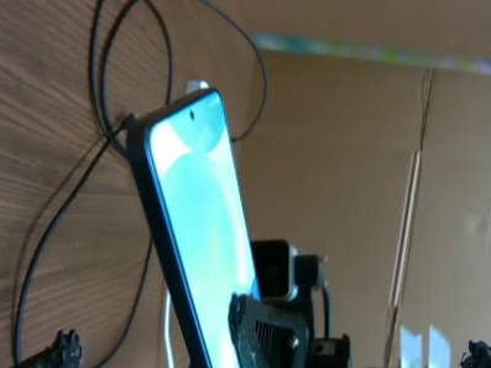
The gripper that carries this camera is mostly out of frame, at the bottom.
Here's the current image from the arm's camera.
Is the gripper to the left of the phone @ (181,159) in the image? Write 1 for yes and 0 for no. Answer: 0
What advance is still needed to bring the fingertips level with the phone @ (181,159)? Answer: 6.4 centimetres
